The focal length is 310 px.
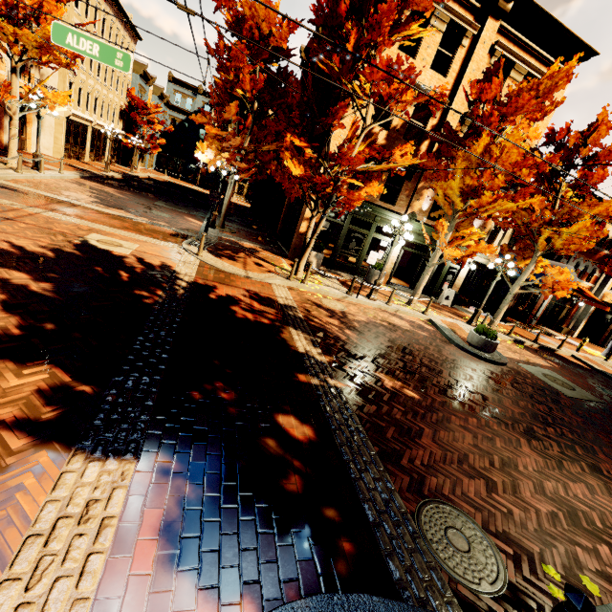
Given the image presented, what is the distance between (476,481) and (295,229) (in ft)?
48.6

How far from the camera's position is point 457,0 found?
43.5 ft

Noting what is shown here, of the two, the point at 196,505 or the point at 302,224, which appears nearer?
the point at 196,505

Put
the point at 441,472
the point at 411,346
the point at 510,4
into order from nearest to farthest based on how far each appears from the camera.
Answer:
the point at 441,472, the point at 411,346, the point at 510,4

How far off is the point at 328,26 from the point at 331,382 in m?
9.91

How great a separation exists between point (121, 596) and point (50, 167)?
23.3m

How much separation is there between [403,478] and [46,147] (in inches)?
1254

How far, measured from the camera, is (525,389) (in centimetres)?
934

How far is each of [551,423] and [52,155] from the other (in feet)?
110

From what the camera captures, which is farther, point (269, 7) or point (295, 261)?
point (295, 261)

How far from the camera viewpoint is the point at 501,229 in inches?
734

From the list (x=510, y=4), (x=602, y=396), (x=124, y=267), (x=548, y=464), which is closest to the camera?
(x=548, y=464)

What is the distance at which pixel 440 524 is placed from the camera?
12.1 ft

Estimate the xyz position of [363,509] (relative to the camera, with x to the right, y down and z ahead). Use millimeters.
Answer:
(671, 2358, 3551)

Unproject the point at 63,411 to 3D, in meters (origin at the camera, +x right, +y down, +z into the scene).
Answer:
(-2.75, 1.20, 3.47)

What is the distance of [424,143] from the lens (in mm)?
15258

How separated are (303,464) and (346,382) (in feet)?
8.25

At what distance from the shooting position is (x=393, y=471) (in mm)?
4277

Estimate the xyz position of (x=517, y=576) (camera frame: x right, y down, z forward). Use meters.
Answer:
(2.36, 3.01, 3.41)

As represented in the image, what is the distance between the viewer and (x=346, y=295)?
1238 cm

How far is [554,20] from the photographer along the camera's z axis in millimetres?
13883

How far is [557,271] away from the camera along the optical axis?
1405cm

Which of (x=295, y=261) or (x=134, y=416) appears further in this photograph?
(x=295, y=261)
